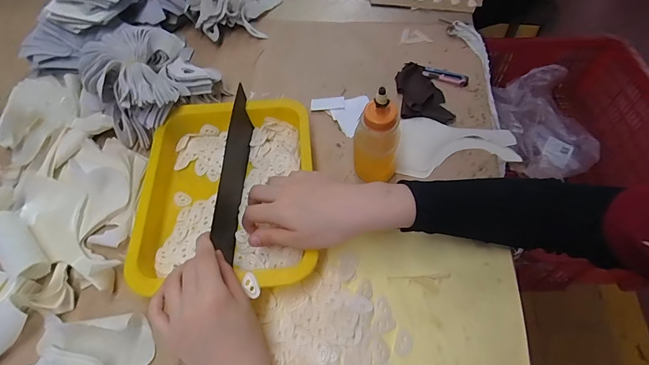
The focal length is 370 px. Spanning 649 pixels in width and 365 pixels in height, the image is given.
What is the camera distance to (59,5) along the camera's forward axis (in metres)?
0.524

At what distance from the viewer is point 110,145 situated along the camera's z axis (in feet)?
1.618

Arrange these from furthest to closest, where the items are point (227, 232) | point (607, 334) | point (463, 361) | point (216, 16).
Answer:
1. point (607, 334)
2. point (216, 16)
3. point (227, 232)
4. point (463, 361)

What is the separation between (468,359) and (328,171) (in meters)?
0.254

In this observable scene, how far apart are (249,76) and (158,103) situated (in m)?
0.188

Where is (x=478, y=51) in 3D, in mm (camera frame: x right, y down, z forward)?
(249, -211, 592)

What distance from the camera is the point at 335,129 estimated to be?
512mm

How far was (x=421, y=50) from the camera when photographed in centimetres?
59.6

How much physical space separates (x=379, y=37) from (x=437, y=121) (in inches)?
7.89

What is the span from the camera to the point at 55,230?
0.435m

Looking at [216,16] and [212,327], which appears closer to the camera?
[212,327]

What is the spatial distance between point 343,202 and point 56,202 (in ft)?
1.203

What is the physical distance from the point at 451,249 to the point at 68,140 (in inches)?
19.74

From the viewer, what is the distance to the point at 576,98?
3.340 feet

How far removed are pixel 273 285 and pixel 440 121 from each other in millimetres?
317

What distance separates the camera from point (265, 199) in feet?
1.290

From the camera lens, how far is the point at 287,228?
1.202 ft

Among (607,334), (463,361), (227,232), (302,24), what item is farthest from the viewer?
(607,334)

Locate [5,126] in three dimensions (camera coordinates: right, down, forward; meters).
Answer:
(-0.423, -0.074, 0.486)

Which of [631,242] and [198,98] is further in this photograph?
[198,98]

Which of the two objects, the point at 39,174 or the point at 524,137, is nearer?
the point at 39,174

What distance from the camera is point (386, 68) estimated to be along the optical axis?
0.574 m

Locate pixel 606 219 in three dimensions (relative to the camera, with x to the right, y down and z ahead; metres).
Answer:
(0.253, 0.033, 0.329)
